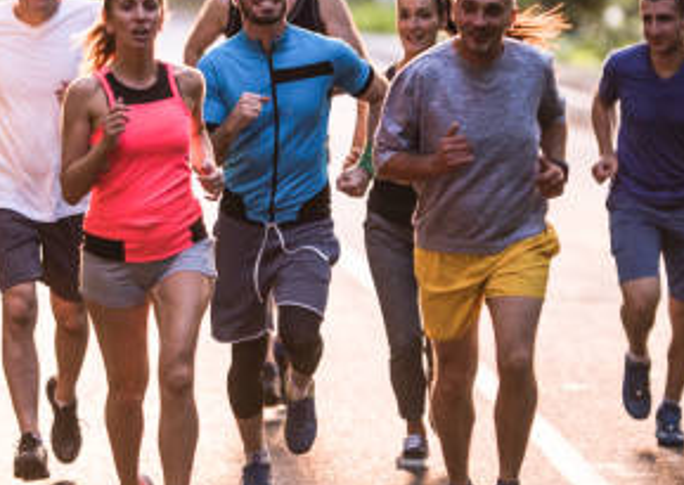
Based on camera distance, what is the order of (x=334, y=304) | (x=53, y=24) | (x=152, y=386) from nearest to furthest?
(x=53, y=24)
(x=152, y=386)
(x=334, y=304)

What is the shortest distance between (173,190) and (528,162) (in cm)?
122

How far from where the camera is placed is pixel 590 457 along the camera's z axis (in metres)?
17.4

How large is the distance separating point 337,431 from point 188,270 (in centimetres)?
454

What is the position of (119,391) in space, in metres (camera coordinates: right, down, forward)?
(-0.73, 0.49, 14.39)

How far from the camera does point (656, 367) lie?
21.2m

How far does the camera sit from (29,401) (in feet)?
55.5

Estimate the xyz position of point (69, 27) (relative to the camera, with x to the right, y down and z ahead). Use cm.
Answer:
(-106, -84, 1703)

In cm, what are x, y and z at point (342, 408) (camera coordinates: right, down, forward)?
(0, 74, 1962)

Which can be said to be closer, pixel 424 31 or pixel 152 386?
pixel 424 31

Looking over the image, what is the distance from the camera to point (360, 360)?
22.0 metres

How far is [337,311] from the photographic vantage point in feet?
82.0

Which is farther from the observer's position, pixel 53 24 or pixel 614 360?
pixel 614 360

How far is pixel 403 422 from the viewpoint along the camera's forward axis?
19.0 metres

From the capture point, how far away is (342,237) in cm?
3068

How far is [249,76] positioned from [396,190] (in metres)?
1.36

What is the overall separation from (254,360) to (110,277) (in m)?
1.87

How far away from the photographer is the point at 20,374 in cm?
1705

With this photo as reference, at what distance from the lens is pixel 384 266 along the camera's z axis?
1670cm

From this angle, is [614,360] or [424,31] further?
[614,360]

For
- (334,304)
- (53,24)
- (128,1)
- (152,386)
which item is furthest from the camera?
(334,304)

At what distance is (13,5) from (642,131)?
2.67 metres

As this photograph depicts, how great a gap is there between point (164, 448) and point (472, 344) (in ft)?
3.98
